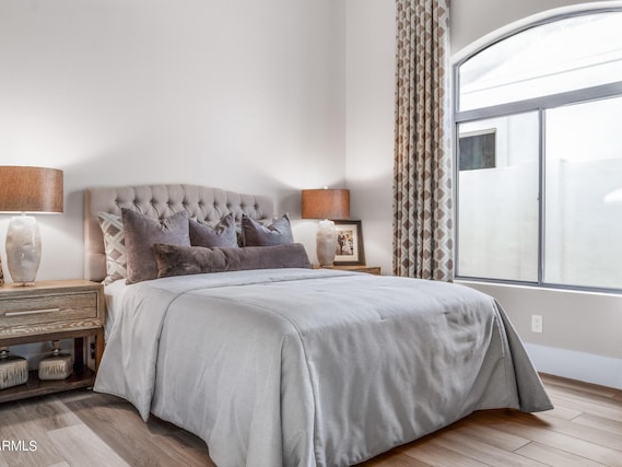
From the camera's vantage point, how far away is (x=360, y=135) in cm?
487

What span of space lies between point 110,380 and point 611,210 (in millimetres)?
3269

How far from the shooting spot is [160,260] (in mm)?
2935

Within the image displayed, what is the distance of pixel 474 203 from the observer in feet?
13.5

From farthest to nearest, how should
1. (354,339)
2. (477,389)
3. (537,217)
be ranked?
1. (537,217)
2. (477,389)
3. (354,339)

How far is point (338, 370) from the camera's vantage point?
1.93 meters

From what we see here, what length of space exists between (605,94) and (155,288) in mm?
3071

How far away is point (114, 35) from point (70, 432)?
8.61 feet

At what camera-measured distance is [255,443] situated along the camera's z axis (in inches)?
68.0

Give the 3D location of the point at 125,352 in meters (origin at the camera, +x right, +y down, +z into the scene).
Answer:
(-0.98, 0.63, 2.65)

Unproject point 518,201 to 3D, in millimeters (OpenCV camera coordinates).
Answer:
(1576, -241, 3843)

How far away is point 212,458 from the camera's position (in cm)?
193

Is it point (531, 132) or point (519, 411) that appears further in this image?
point (531, 132)

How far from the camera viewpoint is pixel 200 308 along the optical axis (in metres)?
2.20

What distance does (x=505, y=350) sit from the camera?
2611 mm

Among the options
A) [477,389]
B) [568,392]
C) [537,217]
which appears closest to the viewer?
[477,389]

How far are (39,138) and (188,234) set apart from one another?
112 cm

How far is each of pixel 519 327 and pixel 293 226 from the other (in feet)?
6.86

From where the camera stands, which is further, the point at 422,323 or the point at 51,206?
the point at 51,206

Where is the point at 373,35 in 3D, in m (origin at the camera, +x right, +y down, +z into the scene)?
(0.58, -1.84, 4.71)

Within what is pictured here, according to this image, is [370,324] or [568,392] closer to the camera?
[370,324]

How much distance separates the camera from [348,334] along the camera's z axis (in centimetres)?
199

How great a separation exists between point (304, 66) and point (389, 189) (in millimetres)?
1405
